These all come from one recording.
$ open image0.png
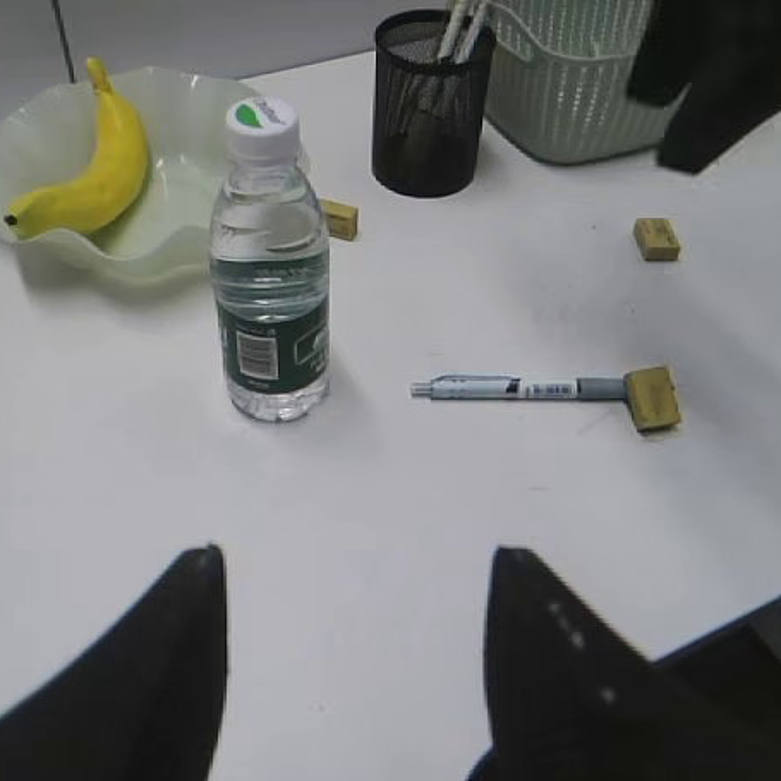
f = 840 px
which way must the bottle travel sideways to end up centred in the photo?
right
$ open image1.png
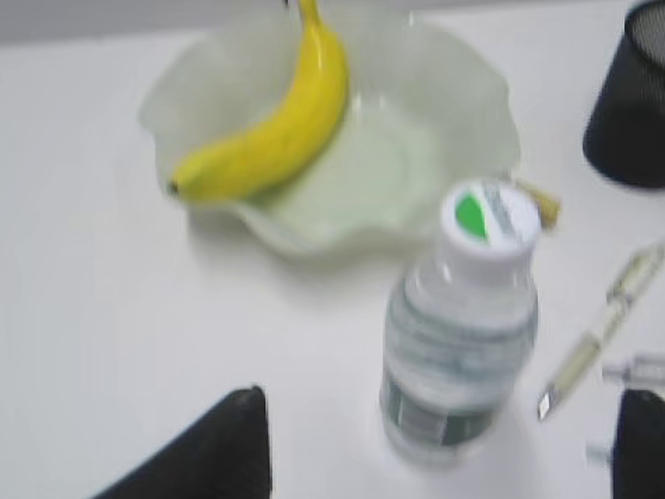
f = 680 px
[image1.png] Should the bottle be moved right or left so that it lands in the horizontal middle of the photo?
left
